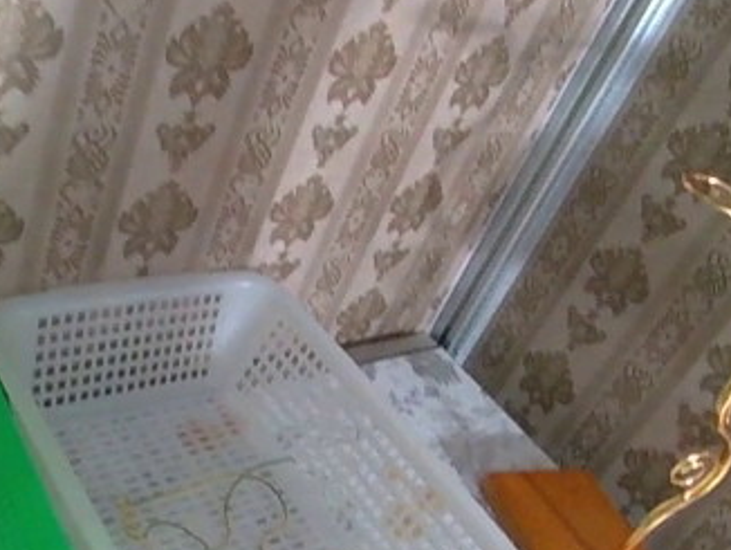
How far apart are the point at x=429, y=490 and the point at x=285, y=420 in real space, point to point? Reply in plain English.
Answer:
The direct distance between the point at x=429, y=490 and the point at x=285, y=420 works out to 15.2 cm.
Which is closer: the point at x=685, y=57, the point at x=429, y=490? Reply in plain English.
Answer:
Depth-wise, of the point at x=685, y=57 and the point at x=429, y=490, the nearer is the point at x=429, y=490.
What is the true 3D distance from the point at x=685, y=57 to the point at x=5, y=315? Reply in plain English.
Answer:
The estimated distance from the point at x=5, y=315 to the point at x=685, y=57 is 61.7 cm.
What's the camera's distance to the point at x=5, y=315? Reply in plain English.
Answer:
The point at x=5, y=315 has a depth from the camera of 57.2 cm.
How much is the distance from the point at x=489, y=218 to the point at x=445, y=88? Reply in plain English.
Answer:
The segment joining the point at x=489, y=218 and the point at x=445, y=88 has a length of 21.7 cm.
How far back from the lens is the point at x=285, y=420? Reply in plain English.
Answer:
Looking through the camera, the point at x=285, y=420 is about 72.1 cm away.
Say the depth of the point at x=489, y=218. Reply in plain English.
Answer:
The distance between the lens and the point at x=489, y=218 is 93.7 cm.
